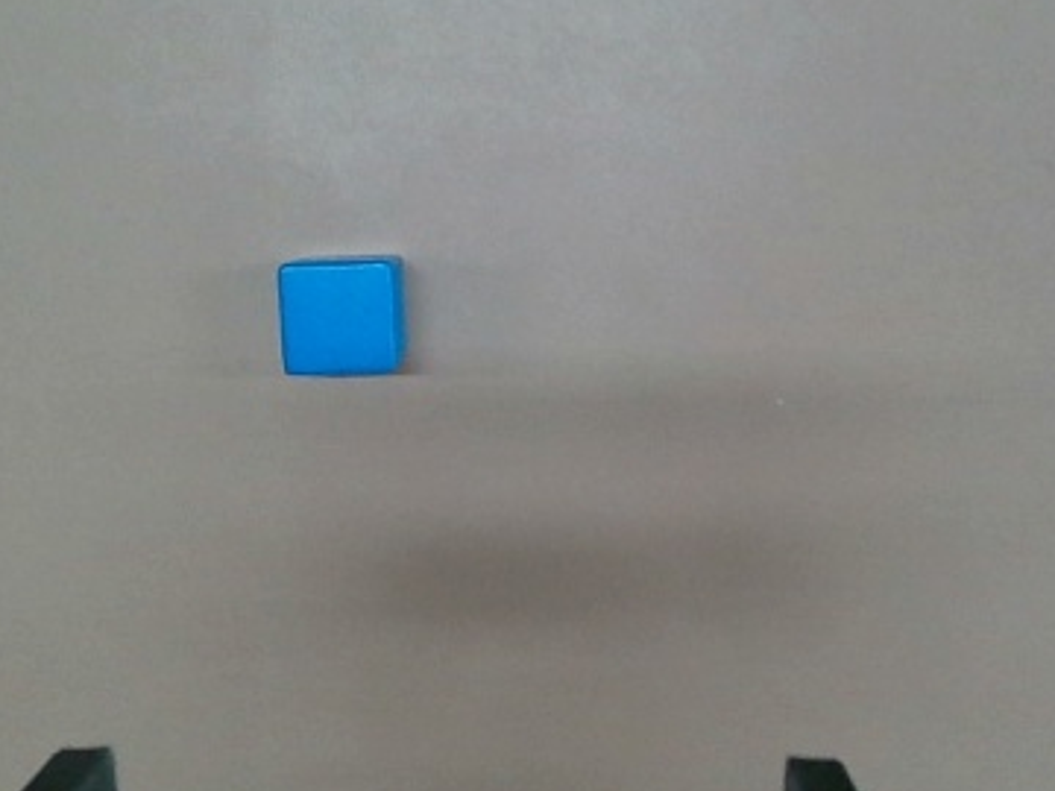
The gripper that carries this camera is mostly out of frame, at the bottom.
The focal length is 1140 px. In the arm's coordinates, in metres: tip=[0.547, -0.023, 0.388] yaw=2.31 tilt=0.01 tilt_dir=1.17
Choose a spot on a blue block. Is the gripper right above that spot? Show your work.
Blue block: at (341, 306)
Where the gripper would land: (500, 388)
Error right in the image ≈ -0.068 m
Error up in the image ≈ 0.044 m
Image right, in the arm's axes = (cos(yaw), sin(yaw)) = (cos(2.31), sin(2.31)) = (-0.674, 0.739)
Image up, in the arm's axes = (-sin(yaw), cos(yaw)) = (-0.739, -0.674)
Move = error right × image right + error up × image up = -0.068 × (-0.674, 0.739) + 0.044 × (-0.739, -0.674) = (0.013, -0.080) m
New position = tip + move = (0.547, -0.023) + (0.013, -0.080) = (0.560, -0.103) m
Distance to move = √(0.013² + (-0.080)²) = 0.081 m
Lined up (within 0.02 m)? 0.081 ≥ 0.02, so no
